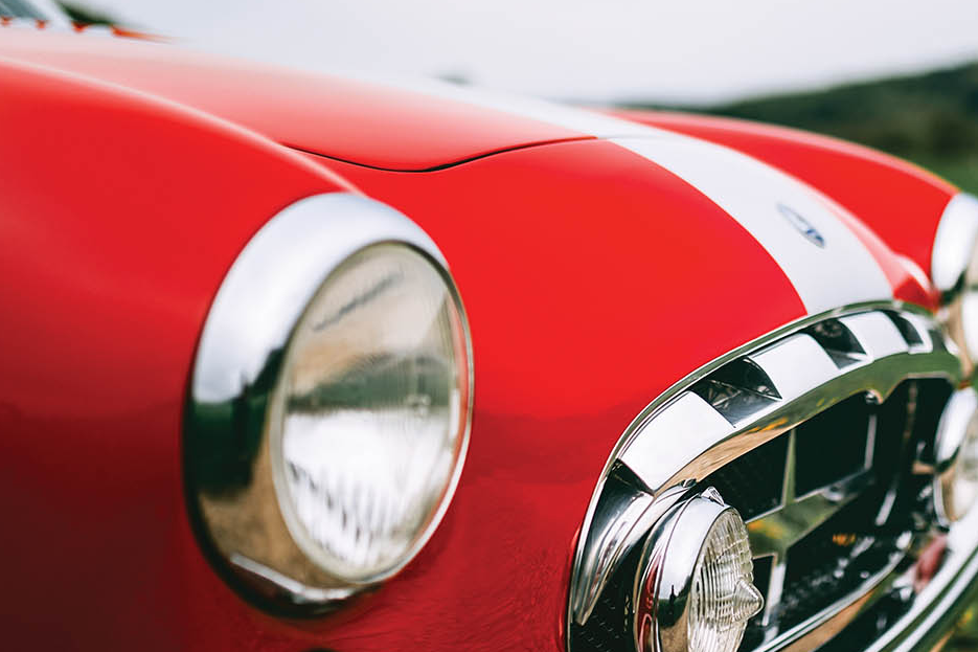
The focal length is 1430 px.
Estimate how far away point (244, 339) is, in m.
0.683
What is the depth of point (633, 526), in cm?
84.0
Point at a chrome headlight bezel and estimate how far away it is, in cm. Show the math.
Location: (262, 389)
Edge pixels: (252, 597), (327, 196)
Size in pixels = √((327 − 252)² + (597 − 196)²) = 408 px
Physical size ≈ 19.7 cm
Depth = focal length × physical size ÷ size in pixels = 1430 × 19.7 ÷ 408 = 69.0 cm
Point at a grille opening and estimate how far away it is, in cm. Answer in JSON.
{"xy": [754, 486], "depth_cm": 99.1}
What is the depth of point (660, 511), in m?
0.852
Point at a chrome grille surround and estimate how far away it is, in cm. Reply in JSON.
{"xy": [779, 512], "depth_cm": 100.3}
